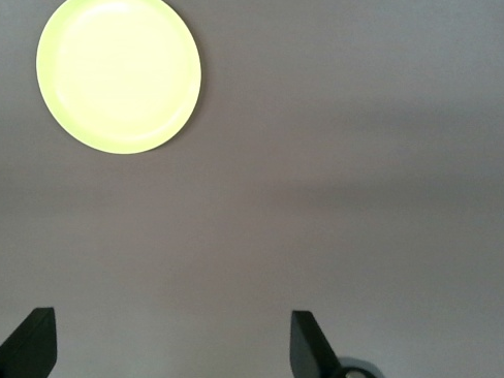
Along the camera's viewing axis, the yellow plate at (120,67) is 460 mm out.
The width across the yellow plate at (120,67) works out to 186 mm.
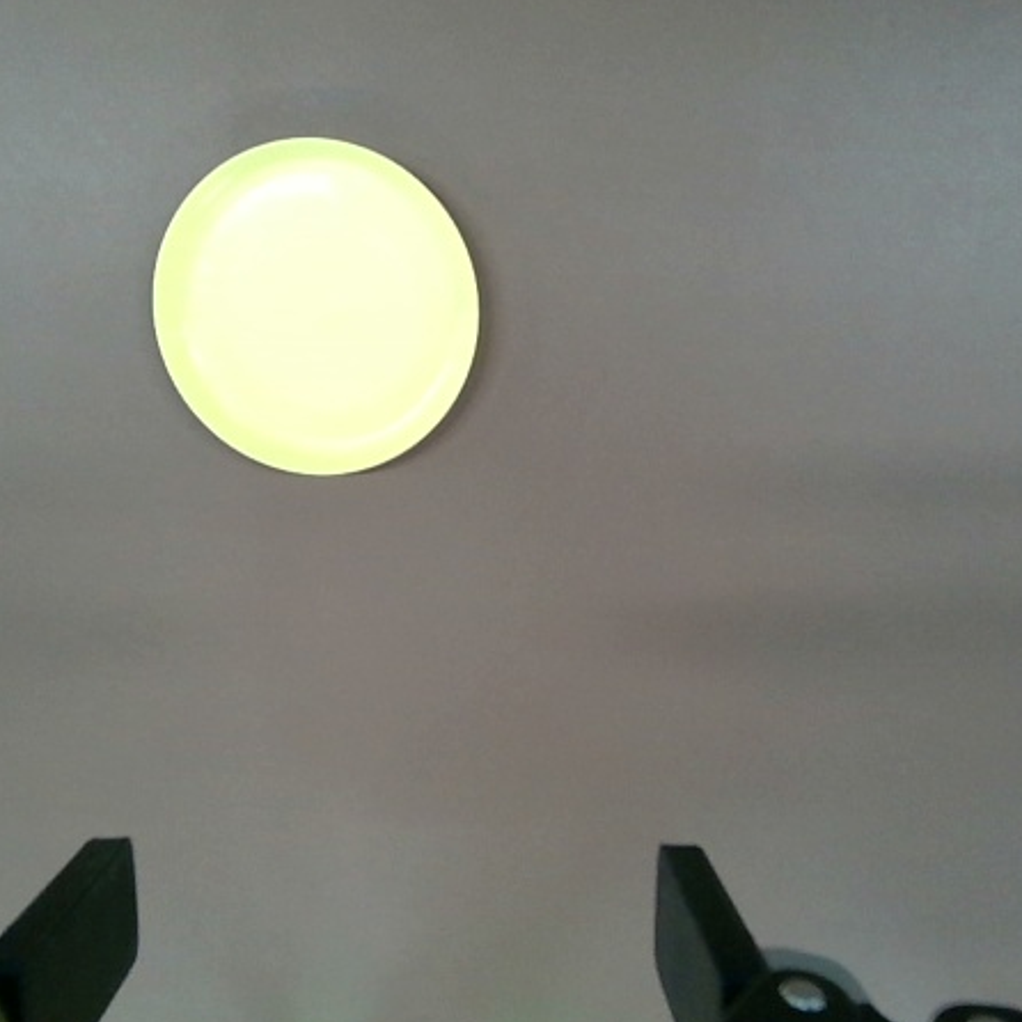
Along the camera's viewing axis, the yellow plate at (312,278) is 508 mm out.
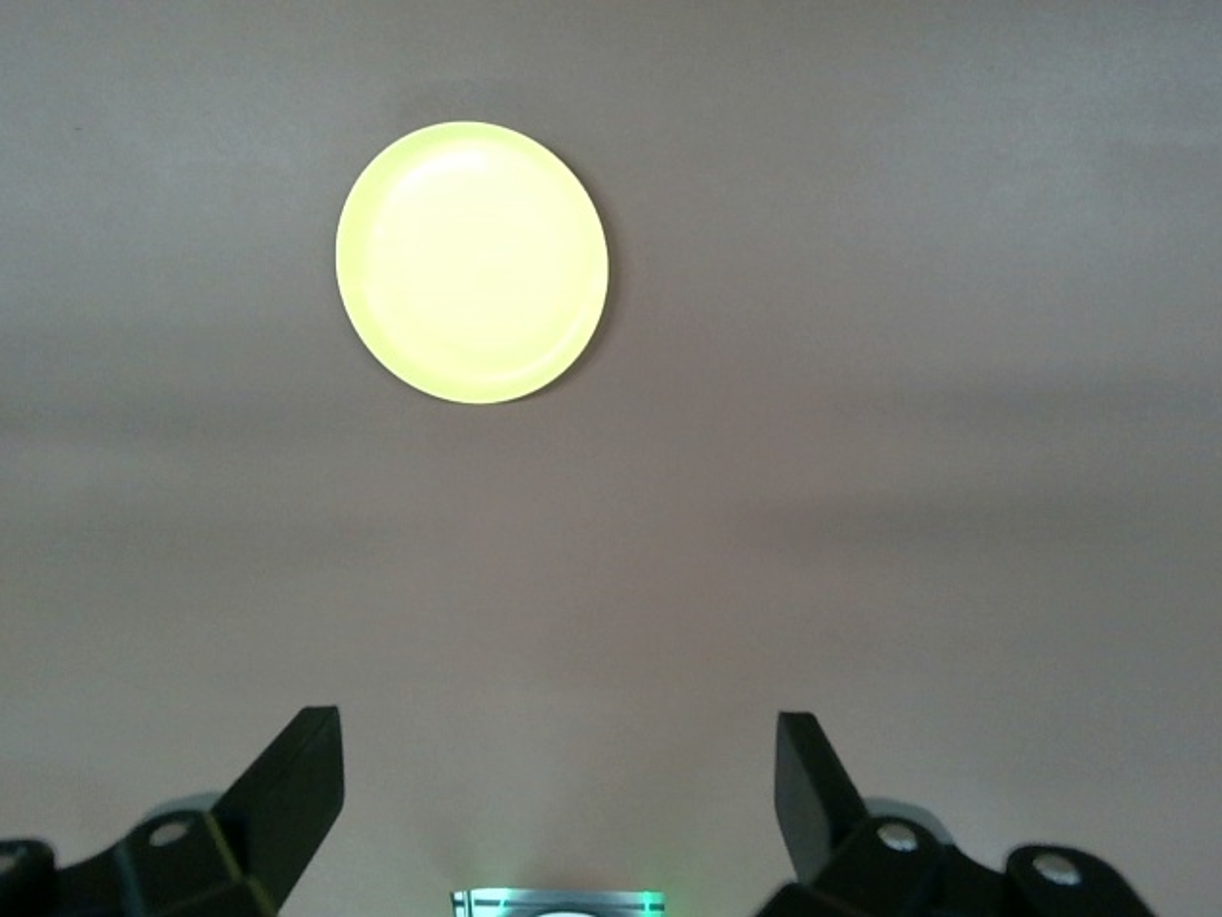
Along the camera's viewing axis, the yellow plate at (468,239) is 506 mm out.
